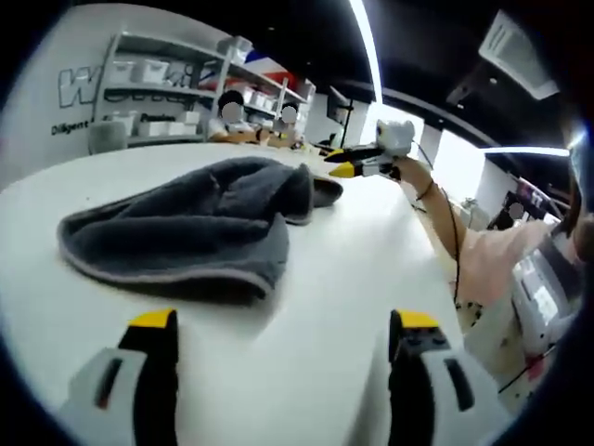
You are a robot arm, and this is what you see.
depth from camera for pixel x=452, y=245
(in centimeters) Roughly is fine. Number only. 34
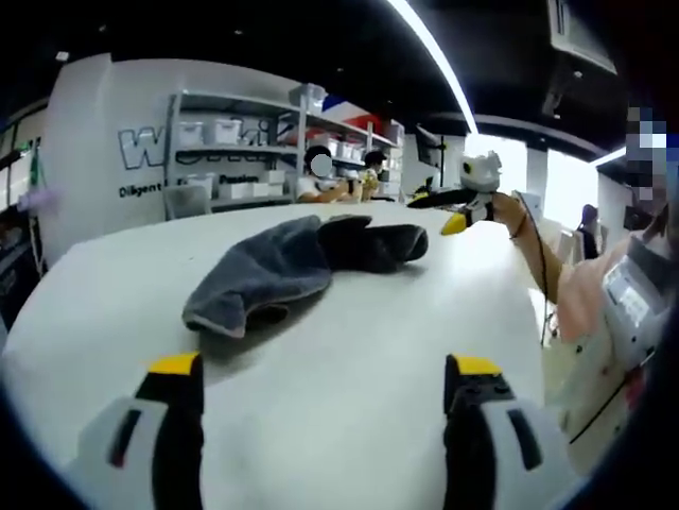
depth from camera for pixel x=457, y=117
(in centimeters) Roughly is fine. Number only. 400
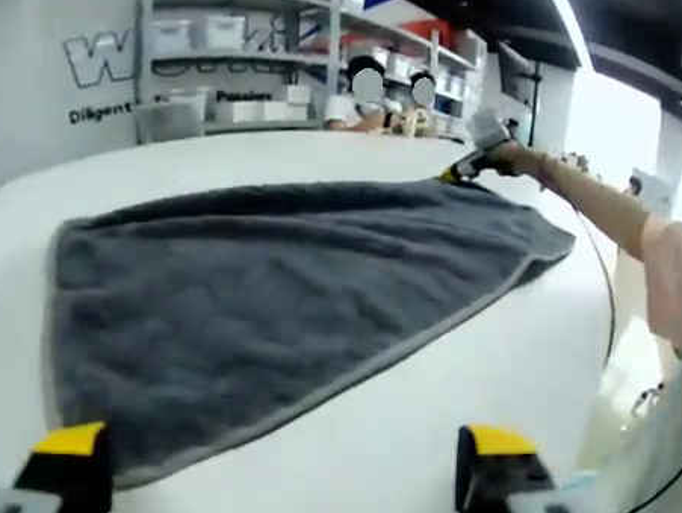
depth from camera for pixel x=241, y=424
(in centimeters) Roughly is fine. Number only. 12
